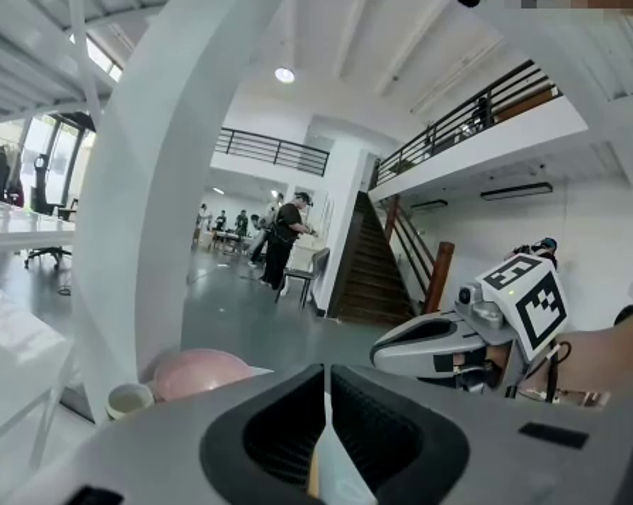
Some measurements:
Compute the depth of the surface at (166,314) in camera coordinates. 52.2 cm
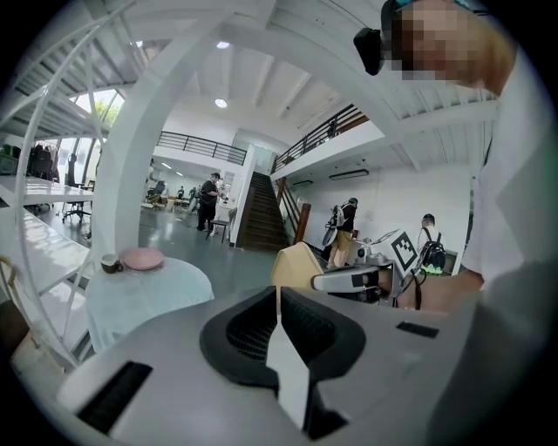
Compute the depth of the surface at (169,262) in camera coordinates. 65.2 cm
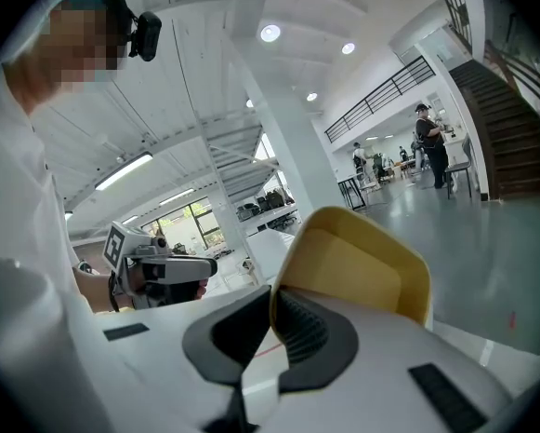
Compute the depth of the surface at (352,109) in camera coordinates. 426.5 cm
